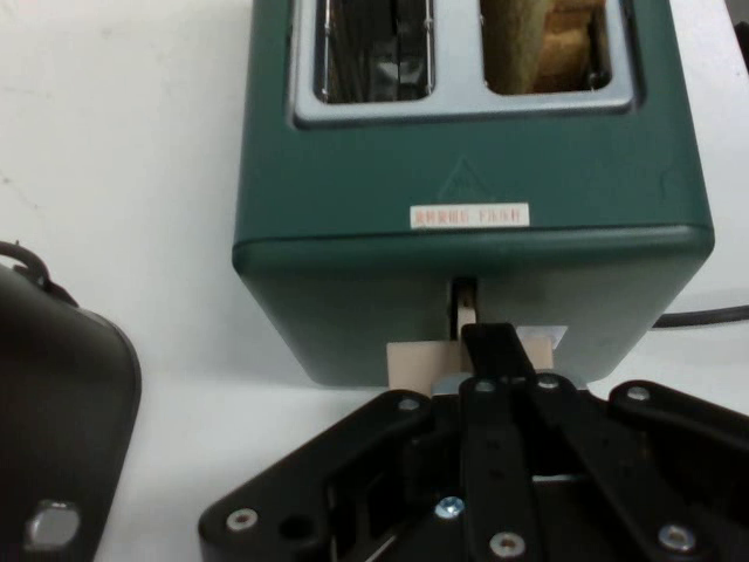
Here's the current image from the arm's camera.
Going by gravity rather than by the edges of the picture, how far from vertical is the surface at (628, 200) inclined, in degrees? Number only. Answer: 86
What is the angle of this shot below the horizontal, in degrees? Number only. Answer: 67
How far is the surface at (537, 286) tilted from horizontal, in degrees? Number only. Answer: 90
